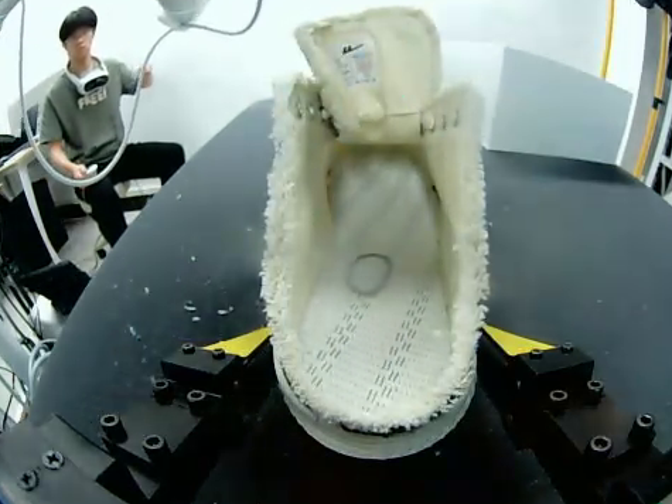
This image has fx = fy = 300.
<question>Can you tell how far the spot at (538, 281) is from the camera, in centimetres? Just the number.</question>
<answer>15.2</answer>
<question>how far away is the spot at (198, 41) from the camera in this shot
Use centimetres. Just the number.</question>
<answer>112.6</answer>
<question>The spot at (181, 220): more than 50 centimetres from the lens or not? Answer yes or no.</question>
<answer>No</answer>
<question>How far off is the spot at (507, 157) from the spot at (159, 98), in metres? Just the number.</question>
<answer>1.718</answer>
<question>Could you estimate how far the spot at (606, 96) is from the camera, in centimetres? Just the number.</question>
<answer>26.3</answer>
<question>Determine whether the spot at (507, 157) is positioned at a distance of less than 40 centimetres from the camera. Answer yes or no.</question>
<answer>Yes</answer>
